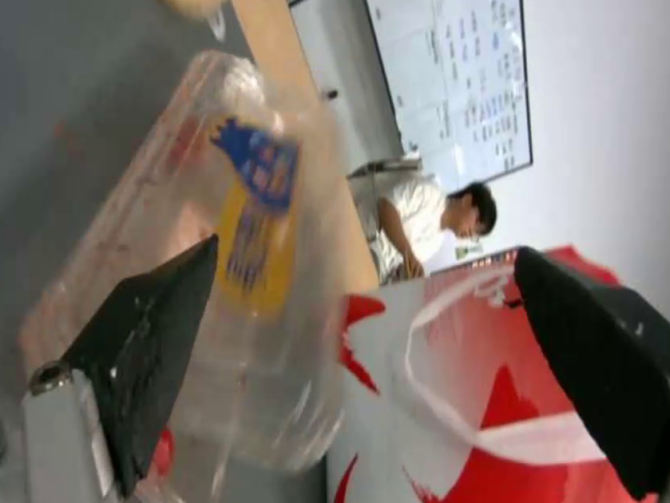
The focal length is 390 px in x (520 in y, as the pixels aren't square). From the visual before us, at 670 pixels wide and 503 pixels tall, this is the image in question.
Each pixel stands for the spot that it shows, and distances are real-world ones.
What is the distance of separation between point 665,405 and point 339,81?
314.0 centimetres

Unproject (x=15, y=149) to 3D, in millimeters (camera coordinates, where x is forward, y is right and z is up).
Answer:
(158, -132, 31)

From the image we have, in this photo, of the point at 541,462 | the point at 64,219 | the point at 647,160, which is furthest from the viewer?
the point at 647,160

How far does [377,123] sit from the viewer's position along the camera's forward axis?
322.0 cm

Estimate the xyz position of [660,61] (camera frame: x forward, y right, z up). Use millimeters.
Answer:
(2630, 2226, 975)

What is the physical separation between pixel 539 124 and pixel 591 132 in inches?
15.80

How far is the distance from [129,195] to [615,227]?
4046 mm

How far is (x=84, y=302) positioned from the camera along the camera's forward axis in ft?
0.567

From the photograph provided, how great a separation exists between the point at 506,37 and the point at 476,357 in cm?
278.7

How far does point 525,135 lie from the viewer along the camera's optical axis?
2.991 meters

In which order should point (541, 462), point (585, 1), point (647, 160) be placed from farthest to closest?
1. point (647, 160)
2. point (585, 1)
3. point (541, 462)

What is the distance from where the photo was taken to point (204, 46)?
330 millimetres

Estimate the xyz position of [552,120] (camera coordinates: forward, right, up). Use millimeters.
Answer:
(2881, 1625, 732)

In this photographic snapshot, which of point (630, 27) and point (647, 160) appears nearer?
point (630, 27)

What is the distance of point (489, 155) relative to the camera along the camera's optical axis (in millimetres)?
3098

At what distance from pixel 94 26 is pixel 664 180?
13.179 feet

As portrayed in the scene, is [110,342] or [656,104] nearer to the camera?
[110,342]

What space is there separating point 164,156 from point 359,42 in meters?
2.872

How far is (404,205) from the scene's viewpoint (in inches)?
83.74

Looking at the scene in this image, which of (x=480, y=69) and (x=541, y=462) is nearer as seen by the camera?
(x=541, y=462)

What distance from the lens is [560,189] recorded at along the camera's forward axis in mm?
3175

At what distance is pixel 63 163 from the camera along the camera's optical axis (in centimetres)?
17.8

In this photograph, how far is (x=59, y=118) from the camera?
0.180 m
